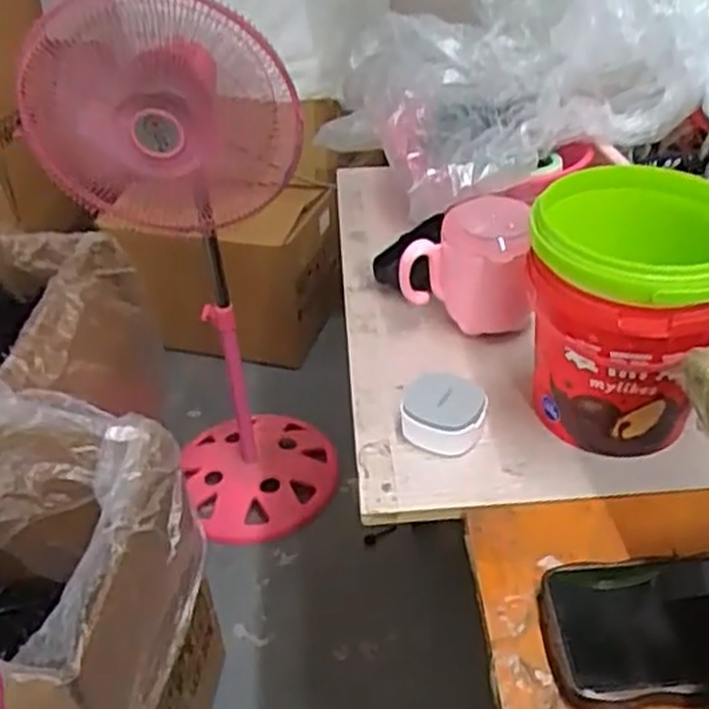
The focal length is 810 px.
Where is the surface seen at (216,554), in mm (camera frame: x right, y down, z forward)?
(-231, 336, 1386)

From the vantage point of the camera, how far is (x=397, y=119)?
2.083 feet

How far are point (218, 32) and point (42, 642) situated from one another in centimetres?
69.4

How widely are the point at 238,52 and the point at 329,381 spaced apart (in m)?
0.864

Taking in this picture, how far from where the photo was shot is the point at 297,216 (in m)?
1.678

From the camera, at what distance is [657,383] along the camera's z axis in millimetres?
486

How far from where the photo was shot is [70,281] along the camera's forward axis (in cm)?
124.3

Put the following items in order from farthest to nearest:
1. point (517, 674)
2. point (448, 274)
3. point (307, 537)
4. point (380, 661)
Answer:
point (307, 537), point (380, 661), point (448, 274), point (517, 674)

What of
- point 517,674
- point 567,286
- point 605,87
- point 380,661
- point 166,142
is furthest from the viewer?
point 380,661

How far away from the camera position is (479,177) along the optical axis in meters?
0.627

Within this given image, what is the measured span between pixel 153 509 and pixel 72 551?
0.751ft

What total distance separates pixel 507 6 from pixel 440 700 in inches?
38.40

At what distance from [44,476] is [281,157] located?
497 millimetres

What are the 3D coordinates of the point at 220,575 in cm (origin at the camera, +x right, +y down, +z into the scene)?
(-22.0, 36.4, 135.9)

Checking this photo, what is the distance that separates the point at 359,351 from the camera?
647 millimetres

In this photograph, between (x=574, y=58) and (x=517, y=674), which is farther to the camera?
(x=574, y=58)

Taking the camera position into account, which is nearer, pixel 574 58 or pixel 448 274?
pixel 448 274

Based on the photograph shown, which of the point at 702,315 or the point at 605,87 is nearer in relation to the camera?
the point at 702,315

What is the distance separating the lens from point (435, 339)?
2.107ft

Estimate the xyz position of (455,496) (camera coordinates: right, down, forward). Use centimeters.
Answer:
(6.4, 9.0, 51.3)

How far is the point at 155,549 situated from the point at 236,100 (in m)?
0.667

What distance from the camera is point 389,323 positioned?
0.666m

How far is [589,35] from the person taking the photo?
0.705 m
